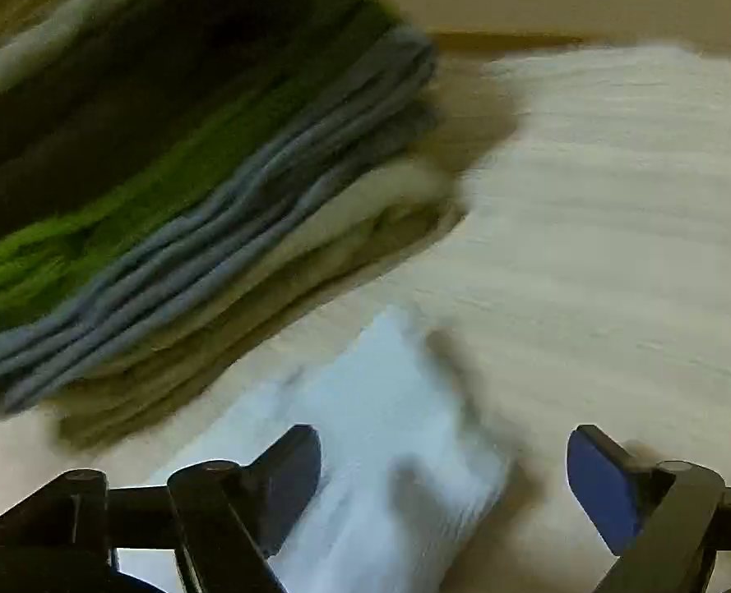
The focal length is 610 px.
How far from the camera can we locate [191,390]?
0.301 m

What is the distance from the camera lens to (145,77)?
23.1 cm

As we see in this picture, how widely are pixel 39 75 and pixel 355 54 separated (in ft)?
0.438

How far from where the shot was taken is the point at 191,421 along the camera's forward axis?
0.950 feet

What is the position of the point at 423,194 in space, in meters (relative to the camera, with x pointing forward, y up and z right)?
(0.266, 0.045, 0.025)

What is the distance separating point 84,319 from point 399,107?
0.580 feet

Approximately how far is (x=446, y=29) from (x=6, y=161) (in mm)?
1516

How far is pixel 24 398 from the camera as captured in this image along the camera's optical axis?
281 millimetres

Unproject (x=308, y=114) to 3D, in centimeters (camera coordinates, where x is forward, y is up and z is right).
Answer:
(25.2, 7.7, -2.5)

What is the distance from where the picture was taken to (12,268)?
261mm

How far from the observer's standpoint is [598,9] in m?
1.186

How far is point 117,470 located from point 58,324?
0.085 m

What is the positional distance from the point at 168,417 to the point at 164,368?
26mm

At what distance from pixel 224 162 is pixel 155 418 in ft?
0.455

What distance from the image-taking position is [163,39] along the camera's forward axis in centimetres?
22.1

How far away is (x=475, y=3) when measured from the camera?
1406 millimetres

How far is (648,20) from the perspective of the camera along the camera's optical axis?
44.18 inches

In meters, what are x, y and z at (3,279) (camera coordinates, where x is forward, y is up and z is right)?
(0.262, 0.008, -0.177)
